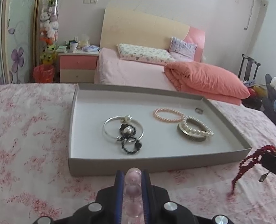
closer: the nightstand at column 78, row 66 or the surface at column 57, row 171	the surface at column 57, row 171
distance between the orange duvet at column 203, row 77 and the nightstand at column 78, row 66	137 centimeters
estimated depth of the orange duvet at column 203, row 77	122 centimeters
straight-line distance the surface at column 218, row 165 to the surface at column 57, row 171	26 centimeters
